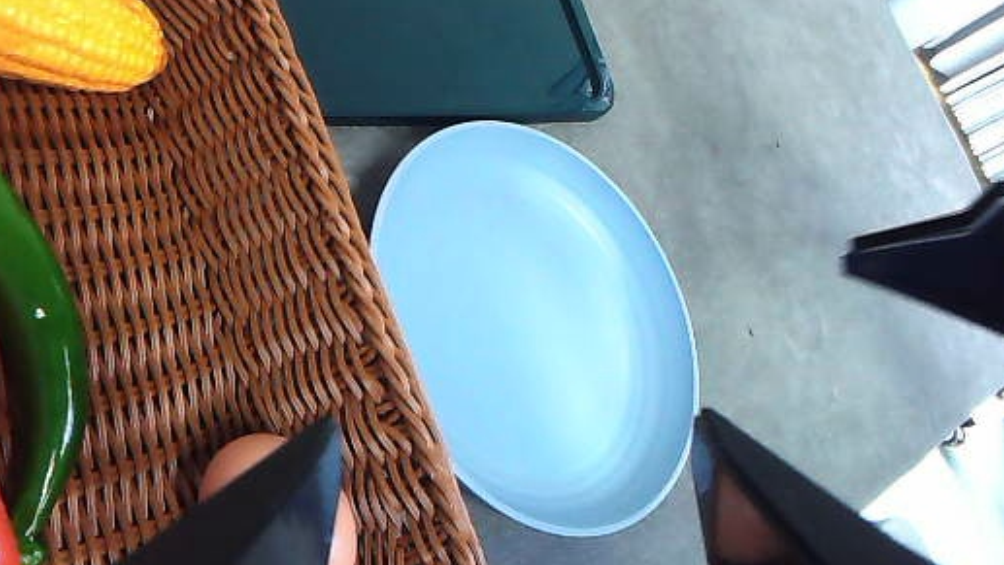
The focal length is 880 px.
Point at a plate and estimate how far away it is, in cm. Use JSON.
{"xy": [529, 278], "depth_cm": 45.3}
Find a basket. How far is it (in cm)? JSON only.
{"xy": [187, 197], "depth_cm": 33.0}
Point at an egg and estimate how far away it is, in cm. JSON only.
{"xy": [239, 449], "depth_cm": 28.3}
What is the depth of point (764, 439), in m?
0.531
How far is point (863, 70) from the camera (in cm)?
87.5
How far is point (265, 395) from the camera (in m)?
0.313
